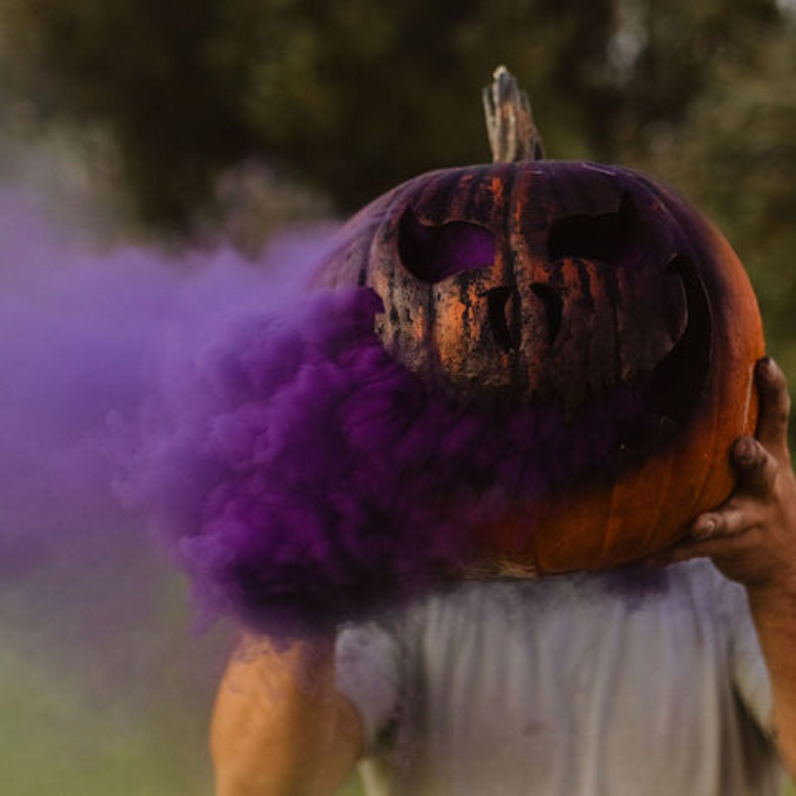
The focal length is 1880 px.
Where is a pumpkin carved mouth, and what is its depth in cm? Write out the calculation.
Pixel: (558, 314)
Opposite edges: (395, 281), (710, 344)
Span in the image = √((710 - 395)² + (344 - 281)²) = 321 px
True span ≈ 24.2 cm
Distance from the camera = focal length × true span / span in the image = 1880 × 24.2 / 321 = 141.7 cm
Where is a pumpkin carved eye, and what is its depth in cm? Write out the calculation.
Pixel: (597, 234)
Opposite edges: (548, 244), (640, 224)
Span in the image = √((640 - 548)² + (244 - 224)²) = 94 px
True span ≈ 7.5 cm
Distance from the camera = focal length × true span / span in the image = 1880 × 7.5 / 94 = 150.0 cm
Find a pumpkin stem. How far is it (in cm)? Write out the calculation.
Pixel: (509, 120)
Opposite edges: (496, 68), (521, 160)
Span in the image = √((521 - 496)² + (160 - 68)²) = 95 px
True span ≈ 8.5 cm
Distance from the camera = focal length × true span / span in the image = 1880 × 8.5 / 95 = 168.2 cm
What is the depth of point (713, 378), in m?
1.47
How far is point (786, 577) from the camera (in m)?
1.59
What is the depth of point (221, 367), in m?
1.34
